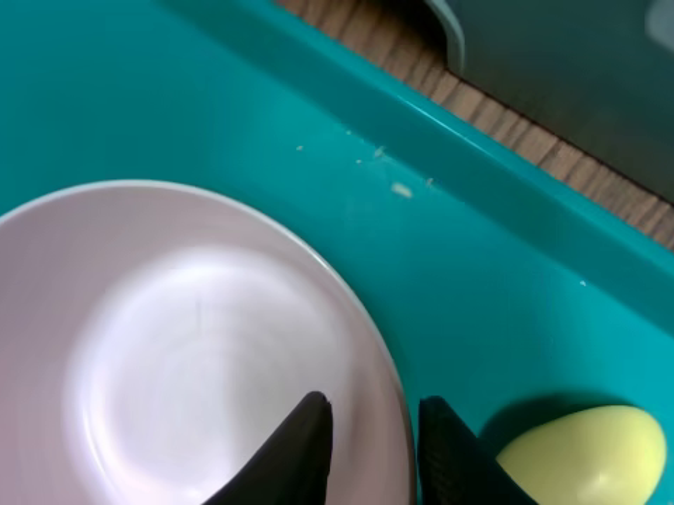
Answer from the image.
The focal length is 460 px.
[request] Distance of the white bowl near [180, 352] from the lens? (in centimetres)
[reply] 13.2 cm
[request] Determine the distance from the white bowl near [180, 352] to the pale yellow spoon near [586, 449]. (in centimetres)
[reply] 11.5 cm
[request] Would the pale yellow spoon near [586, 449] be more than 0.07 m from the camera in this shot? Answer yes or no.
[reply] yes
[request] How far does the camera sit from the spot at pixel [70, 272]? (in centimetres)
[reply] 12.1 cm
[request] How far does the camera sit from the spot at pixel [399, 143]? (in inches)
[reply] 5.3 in
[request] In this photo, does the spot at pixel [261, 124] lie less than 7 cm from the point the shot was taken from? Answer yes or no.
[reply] no
